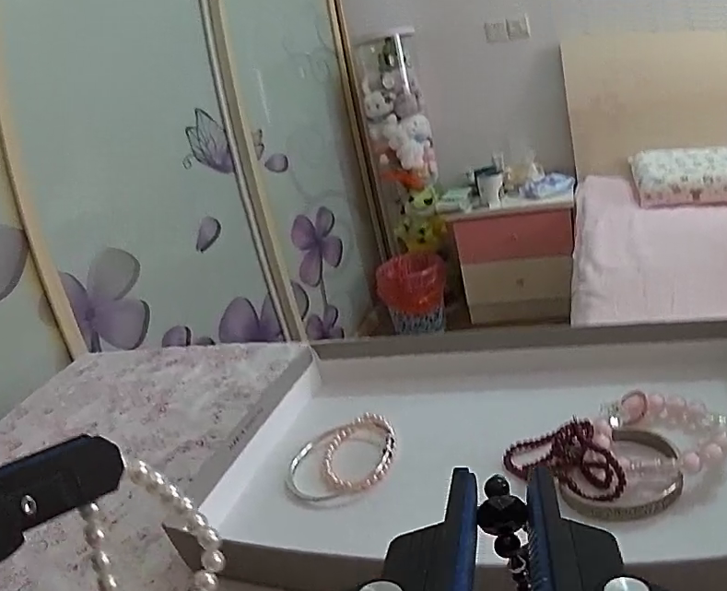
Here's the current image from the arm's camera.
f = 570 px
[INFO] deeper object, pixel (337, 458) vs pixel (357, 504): pixel (337, 458)
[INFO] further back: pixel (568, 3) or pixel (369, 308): pixel (369, 308)
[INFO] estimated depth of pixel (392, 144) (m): 2.20
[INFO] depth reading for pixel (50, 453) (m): 0.15
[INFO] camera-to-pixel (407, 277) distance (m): 2.10
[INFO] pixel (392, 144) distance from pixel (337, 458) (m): 1.97
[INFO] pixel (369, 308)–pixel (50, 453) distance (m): 2.28
